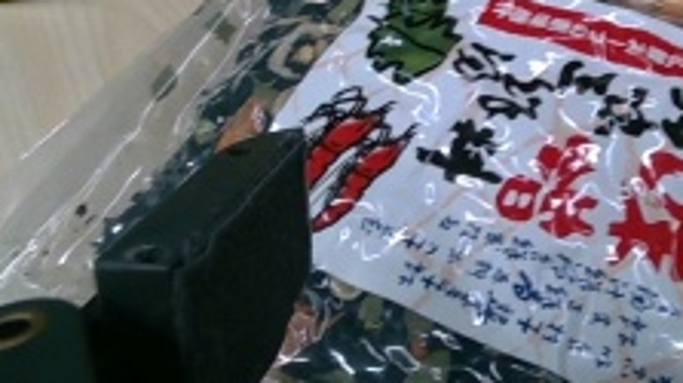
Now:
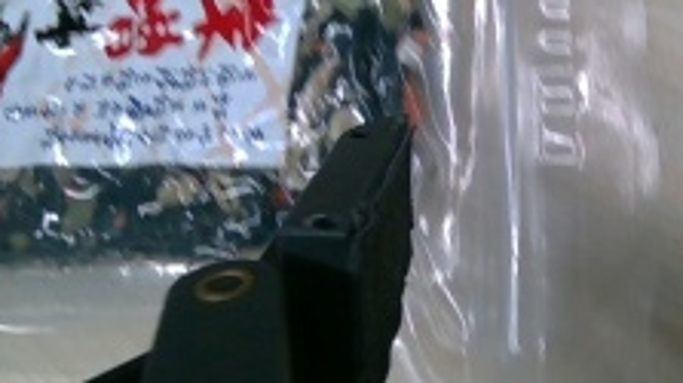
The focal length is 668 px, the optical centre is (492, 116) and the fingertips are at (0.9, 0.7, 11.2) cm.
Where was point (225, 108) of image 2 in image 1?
[634, 336]
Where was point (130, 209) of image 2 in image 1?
out of view
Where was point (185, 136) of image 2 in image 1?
[578, 347]
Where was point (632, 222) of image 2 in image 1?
out of view
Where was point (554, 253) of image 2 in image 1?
out of view
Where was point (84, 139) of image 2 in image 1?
[450, 293]
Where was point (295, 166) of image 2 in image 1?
out of view
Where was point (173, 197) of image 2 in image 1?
out of view
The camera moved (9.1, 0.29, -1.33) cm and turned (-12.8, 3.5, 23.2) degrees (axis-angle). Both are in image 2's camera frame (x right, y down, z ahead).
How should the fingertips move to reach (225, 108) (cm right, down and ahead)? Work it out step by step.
In image 1: (634, 336)
Lens distortion: small
Without the rotation = (634, 336) rotated by (12.8, -3.5, -23.2) degrees = (631, 121)
Shift in x = 631 − 225 = 406 px
Pixels from centre = 631 − 492 = 139 px
Depth = (focal length × move right − pixels from centre × move ahead) / shift = (668 × 9.1 − 139 × (-1.33)) / 406 = (6078.8 − (-184.87)) / 406 = 6263.67 / 406 = 15.4 cm
Right of the camera = (x − centre x) × depth / focal length = (225 − 492) × 15.4 / 668 = -6.2 cm
Down from the camera = (y − centre y) × depth / focal length = (108 − 116) × 15.4 / 668 = -0.2 cm
From the fingertips = (right, down, depth) − fingertips = (-6.2, -0.2, 15.4) − (0.9, 0.7, 11.2) = (-7.1, -0.9, 4.2) cm
Is that point where the fingertips would close? no
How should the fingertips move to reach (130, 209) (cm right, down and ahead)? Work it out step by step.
In image 1: out of view, so can't triangulate
Depth by eye ≈ 15.2 cm
Right of the camera = (x − centre x) × depth / focal length = (130 − 492) × 15.2 / 668 = -8.2 cm
Down from the camera = (y − centre y) × depth / focal length = (209 − 116) × 15.2 / 668 = 2.1 cm
From the fingertips = (right, down, depth) − fingertips = (-8.2, 2.1, 15.2) − (0.9, 0.7, 11.2) = (-9.1, 1.4, 4.0) cm
Is that point where the fingertips would close? no
